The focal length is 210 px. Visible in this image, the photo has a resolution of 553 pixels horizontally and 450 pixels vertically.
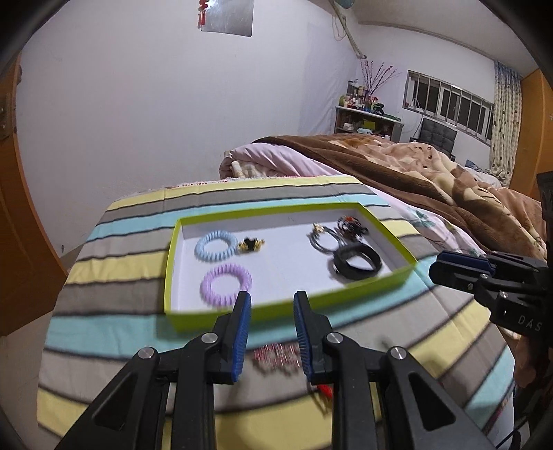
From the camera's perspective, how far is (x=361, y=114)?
2027mm

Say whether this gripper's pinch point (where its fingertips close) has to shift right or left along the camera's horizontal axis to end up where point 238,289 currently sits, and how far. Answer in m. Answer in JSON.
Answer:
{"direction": "left", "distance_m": 0.036}

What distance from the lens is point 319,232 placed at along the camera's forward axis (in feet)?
0.962

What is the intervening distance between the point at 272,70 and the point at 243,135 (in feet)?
1.947

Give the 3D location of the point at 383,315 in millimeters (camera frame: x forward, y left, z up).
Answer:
(200, -119, -80)

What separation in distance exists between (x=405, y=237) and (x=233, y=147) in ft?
4.515

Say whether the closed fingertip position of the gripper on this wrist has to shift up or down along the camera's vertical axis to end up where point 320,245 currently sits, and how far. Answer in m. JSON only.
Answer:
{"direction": "up", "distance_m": 0.030}

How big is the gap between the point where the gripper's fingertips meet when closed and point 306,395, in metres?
0.092

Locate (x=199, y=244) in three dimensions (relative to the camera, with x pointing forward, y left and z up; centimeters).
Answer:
(26.1, 9.6, -0.3)

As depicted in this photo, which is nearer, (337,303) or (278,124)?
(337,303)

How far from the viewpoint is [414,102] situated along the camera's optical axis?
1.692 metres

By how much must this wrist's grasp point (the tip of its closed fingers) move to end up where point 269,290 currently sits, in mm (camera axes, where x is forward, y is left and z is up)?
(89, 5, -17)

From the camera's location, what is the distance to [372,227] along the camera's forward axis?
0.986ft

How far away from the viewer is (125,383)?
4.8 centimetres

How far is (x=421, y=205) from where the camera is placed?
535mm

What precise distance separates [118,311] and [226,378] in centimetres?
18.9

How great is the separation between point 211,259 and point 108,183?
1.108 meters

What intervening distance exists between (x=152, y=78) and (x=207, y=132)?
0.529 m

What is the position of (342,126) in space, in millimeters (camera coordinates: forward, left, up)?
(2137, -796, 1346)

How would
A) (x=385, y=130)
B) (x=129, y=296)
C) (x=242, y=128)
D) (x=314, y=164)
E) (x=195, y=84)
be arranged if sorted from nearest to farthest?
(x=129, y=296) < (x=314, y=164) < (x=195, y=84) < (x=242, y=128) < (x=385, y=130)

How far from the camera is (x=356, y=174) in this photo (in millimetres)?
650

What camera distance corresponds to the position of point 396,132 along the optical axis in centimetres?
188.4

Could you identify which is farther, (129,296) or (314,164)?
(314,164)

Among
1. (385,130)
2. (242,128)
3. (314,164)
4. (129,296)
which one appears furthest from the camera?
(385,130)

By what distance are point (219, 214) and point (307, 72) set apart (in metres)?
1.955

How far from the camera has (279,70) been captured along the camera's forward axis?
1.273 meters
